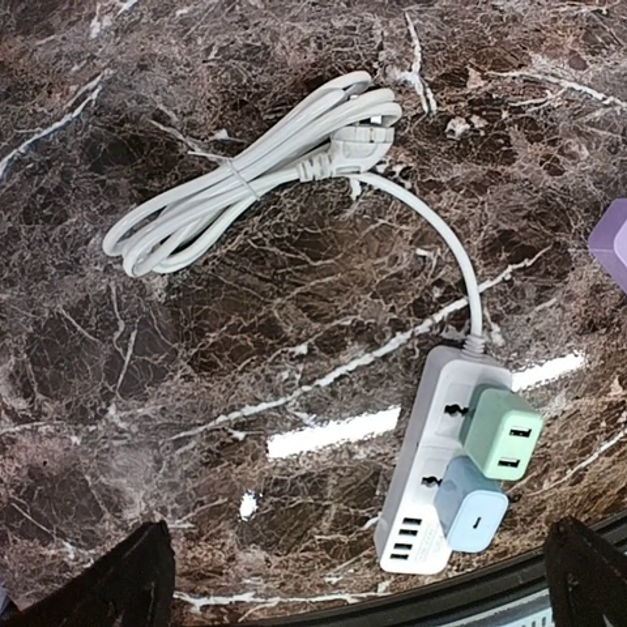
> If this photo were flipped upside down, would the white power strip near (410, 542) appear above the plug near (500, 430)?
yes
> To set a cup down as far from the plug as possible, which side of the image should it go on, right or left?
left
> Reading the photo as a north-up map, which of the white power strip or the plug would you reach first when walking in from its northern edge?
the plug
